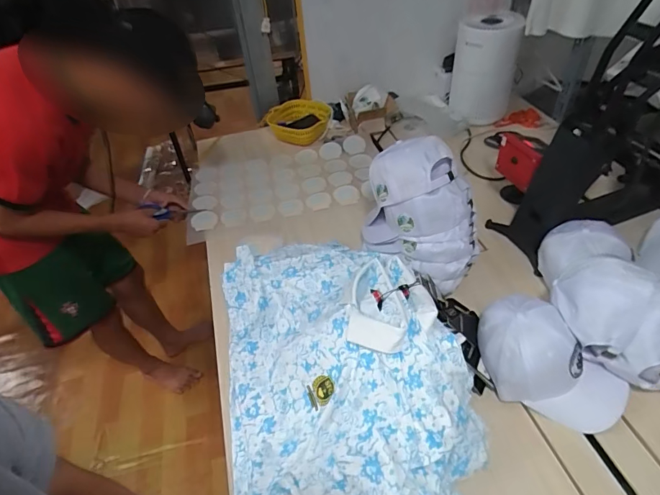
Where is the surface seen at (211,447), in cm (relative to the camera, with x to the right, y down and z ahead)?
(-40.3, 68.5, 143.5)

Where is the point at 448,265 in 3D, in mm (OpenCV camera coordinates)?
(241, 37, 855)

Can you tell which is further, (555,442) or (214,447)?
(214,447)

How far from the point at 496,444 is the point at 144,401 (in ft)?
4.369

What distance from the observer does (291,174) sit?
1314mm

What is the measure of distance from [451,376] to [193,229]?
758 millimetres

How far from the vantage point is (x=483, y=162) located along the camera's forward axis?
126.3cm

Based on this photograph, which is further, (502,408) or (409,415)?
(502,408)

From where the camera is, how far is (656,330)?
2.159 ft

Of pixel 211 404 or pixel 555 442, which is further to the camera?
pixel 211 404

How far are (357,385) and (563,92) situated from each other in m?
1.196

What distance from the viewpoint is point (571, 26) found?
3.787ft

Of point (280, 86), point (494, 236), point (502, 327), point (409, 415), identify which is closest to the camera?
point (409, 415)

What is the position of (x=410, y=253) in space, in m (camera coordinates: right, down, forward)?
(0.168, 0.013, 0.875)

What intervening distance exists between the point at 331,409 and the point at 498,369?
0.958ft

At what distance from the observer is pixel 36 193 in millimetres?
846

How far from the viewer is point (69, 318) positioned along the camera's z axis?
114.4cm

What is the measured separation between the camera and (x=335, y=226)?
115.3 centimetres

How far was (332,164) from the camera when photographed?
1347mm

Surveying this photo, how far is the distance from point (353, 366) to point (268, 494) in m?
0.218

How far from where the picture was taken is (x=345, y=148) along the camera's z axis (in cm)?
133.9

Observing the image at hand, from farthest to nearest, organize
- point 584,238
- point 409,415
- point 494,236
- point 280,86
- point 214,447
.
1. point 280,86
2. point 214,447
3. point 494,236
4. point 584,238
5. point 409,415

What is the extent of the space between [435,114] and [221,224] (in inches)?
31.01
